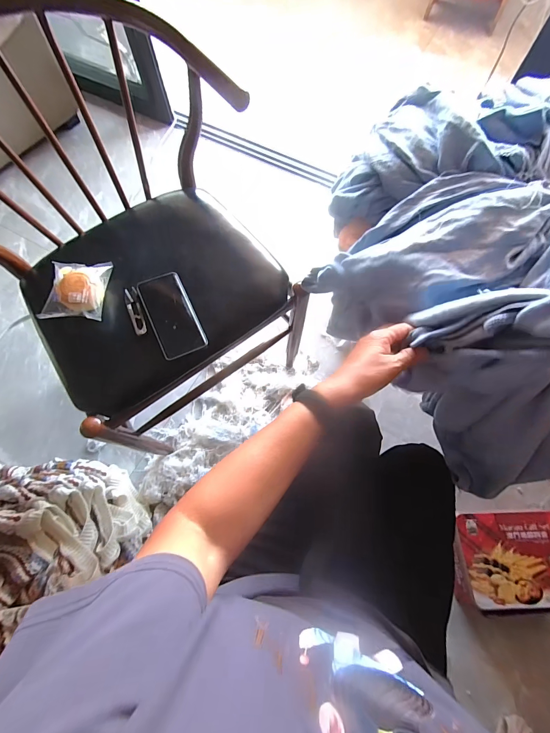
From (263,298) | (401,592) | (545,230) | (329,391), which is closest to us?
(329,391)

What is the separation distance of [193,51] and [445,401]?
60.0 cm

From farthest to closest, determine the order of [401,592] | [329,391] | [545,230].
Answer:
[401,592]
[545,230]
[329,391]

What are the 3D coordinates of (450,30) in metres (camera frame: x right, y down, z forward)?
(0.746, -1.427, 1.351)

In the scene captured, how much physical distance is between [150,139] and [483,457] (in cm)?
148.2

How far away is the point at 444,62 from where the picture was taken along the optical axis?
4.561ft

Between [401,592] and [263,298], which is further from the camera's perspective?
[263,298]

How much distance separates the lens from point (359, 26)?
1.451m

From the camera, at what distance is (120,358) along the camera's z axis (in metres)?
0.557

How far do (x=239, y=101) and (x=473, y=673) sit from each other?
1203mm

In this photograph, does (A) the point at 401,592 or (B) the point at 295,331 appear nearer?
(A) the point at 401,592

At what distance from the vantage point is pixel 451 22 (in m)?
1.342

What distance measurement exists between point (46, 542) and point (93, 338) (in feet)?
1.597

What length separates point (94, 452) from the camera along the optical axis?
880 millimetres

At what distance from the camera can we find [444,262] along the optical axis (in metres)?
0.387

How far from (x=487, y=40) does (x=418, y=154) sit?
1.485 metres

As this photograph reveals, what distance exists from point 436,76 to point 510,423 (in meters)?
1.733

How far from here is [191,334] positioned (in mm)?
546

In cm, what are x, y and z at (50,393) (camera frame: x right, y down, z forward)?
(-65.8, 8.0, 93.4)

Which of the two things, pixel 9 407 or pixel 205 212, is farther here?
pixel 9 407

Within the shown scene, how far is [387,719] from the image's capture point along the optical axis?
209 mm

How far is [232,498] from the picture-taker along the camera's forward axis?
0.946ft

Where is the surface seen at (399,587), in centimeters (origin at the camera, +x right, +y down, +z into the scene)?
(18.9, 33.5, 48.4)
